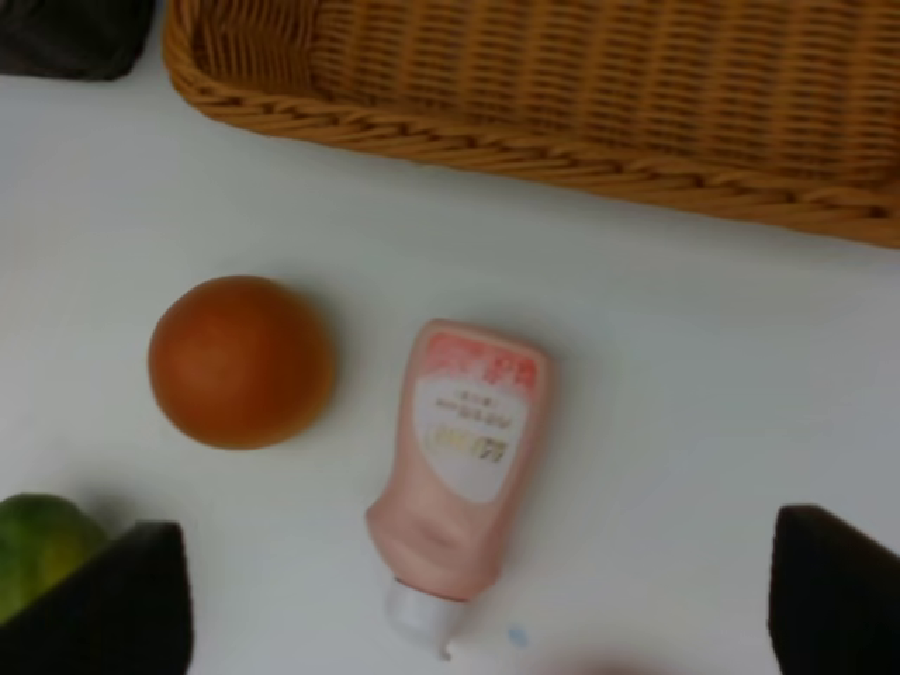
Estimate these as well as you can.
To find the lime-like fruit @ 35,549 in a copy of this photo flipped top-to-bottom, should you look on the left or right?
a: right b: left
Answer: b
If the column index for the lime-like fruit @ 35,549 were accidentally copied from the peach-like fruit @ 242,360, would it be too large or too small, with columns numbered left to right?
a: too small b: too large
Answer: b
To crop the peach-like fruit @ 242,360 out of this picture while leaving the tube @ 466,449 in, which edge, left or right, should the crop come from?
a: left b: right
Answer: a
